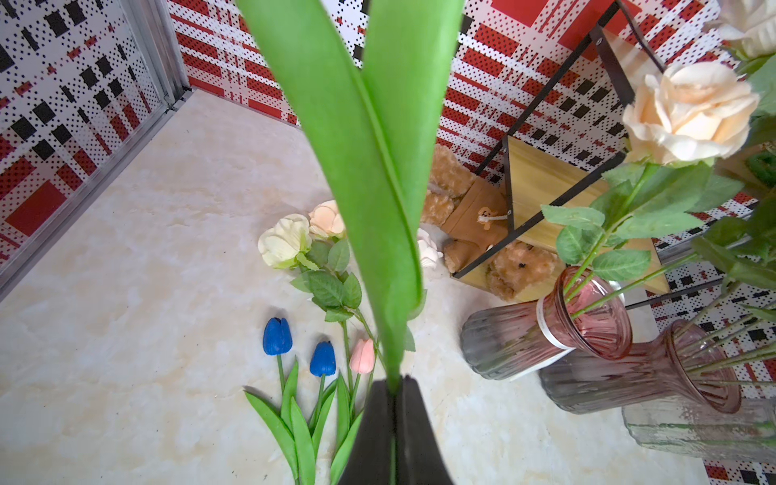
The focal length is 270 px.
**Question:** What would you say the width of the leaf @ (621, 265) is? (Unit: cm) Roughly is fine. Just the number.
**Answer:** 3

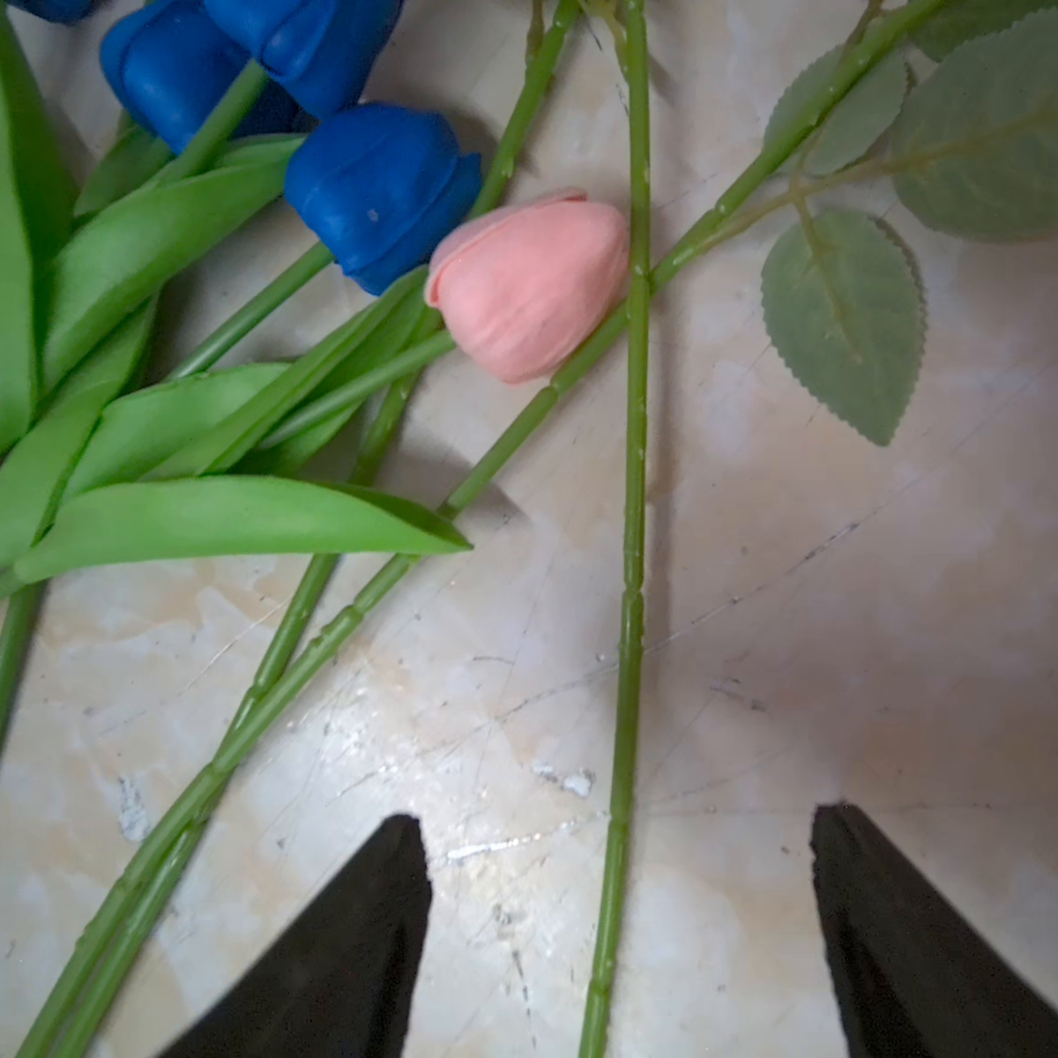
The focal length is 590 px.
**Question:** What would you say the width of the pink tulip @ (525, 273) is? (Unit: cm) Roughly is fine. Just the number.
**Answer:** 4

